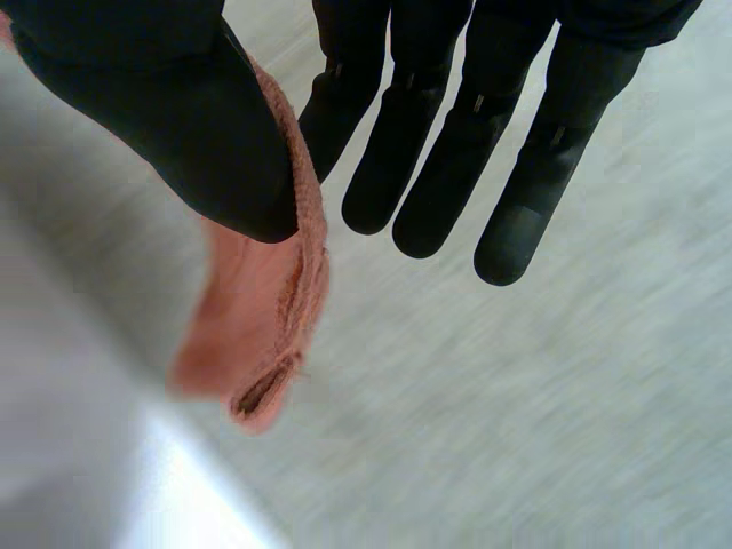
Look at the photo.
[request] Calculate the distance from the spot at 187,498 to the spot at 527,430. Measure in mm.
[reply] 400
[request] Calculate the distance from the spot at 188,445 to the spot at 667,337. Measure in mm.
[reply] 576
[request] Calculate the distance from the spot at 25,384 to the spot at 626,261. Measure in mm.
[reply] 676
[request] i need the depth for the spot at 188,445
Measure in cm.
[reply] 51.7
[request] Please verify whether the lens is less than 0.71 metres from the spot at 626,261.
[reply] yes
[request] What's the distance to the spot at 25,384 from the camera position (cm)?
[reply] 45.3
